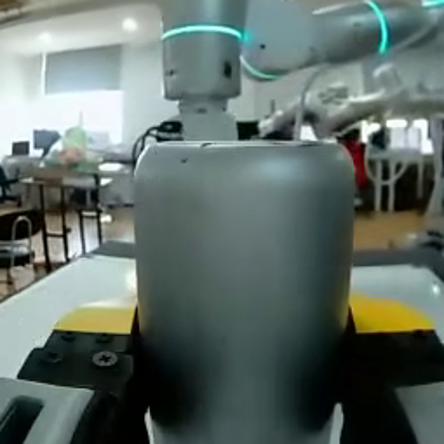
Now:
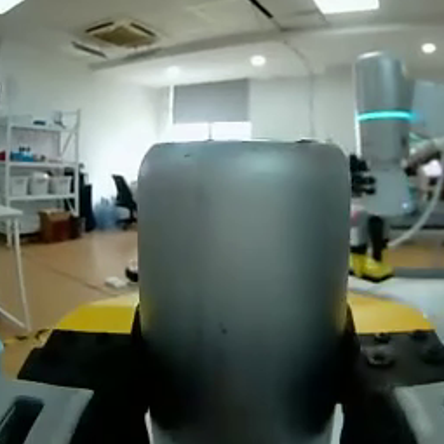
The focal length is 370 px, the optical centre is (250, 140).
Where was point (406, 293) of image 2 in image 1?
hidden
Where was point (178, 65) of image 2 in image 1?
[49, 30]
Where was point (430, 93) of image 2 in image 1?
[274, 4]
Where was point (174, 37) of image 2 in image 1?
out of view
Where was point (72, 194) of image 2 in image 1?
out of view
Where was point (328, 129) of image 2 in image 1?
hidden
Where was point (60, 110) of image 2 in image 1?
out of view
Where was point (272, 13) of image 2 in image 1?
out of view
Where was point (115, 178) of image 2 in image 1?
out of view
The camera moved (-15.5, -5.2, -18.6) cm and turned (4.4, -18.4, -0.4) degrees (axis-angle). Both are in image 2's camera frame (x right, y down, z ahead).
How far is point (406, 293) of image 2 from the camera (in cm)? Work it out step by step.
Same point in image 1: hidden, so can't triangulate
Estimated depth ≈ 63.4 cm
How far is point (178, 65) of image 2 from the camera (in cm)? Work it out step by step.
Same point in image 1: (49, 30)
Lens distortion: too large to triangulate
Estimated depth ≈ 521.3 cm
